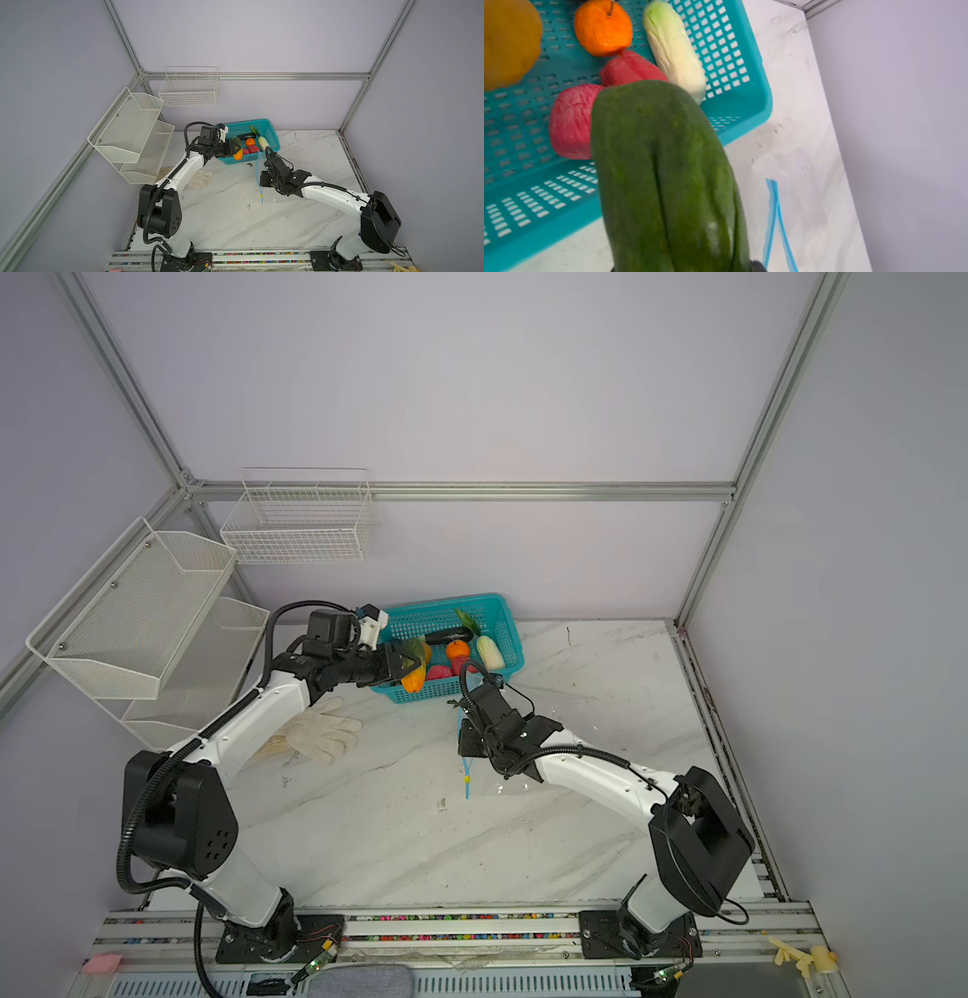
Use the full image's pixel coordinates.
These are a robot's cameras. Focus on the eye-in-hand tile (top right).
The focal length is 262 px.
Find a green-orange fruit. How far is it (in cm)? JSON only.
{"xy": [666, 201], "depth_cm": 7.6}
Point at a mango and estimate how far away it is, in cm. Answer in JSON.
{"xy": [489, 34], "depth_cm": 19.2}
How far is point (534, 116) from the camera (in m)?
0.250
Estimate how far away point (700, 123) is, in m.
0.087
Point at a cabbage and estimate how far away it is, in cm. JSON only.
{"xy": [674, 47], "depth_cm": 31.5}
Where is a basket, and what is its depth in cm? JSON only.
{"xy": [726, 0], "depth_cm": 31.6}
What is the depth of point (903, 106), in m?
0.601
